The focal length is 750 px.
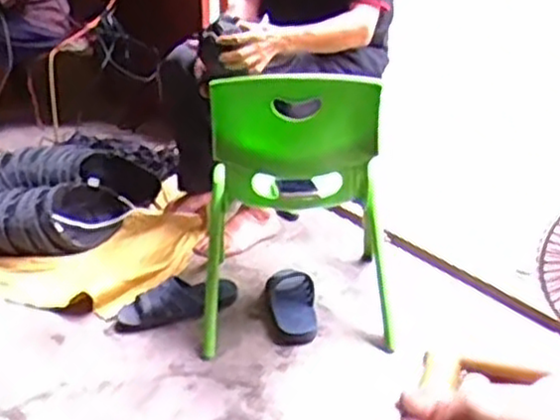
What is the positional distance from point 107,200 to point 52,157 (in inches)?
8.70

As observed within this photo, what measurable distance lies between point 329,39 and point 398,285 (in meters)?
0.626

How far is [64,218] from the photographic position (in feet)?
6.065

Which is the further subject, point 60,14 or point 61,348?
point 60,14

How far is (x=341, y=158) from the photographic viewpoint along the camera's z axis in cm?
134.2

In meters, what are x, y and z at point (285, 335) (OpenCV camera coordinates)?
(0.011, 0.241, 1.458)

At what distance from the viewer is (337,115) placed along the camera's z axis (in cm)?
127.9

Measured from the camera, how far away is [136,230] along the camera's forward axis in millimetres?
1825

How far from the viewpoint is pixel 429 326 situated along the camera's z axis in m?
1.396

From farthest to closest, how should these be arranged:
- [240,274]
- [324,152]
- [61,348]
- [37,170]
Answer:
[37,170]
[240,274]
[61,348]
[324,152]

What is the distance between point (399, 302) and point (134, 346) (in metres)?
0.518

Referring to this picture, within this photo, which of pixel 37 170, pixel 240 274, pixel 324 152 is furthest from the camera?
pixel 37 170

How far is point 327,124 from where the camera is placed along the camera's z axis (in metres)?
1.298

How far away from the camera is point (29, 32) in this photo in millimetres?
2284

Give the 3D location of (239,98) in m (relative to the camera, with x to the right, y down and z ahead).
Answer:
(-0.068, -0.189, 1.274)

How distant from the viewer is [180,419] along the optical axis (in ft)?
4.221

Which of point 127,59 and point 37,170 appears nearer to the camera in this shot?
point 37,170

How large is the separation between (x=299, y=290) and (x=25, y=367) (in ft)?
1.768

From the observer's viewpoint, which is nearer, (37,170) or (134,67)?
(37,170)

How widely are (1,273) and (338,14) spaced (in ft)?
3.236

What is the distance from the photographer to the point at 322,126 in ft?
4.270

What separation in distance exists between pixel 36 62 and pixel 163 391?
1.375 meters

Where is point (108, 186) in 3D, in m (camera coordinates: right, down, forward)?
(-0.449, -0.063, 2.005)
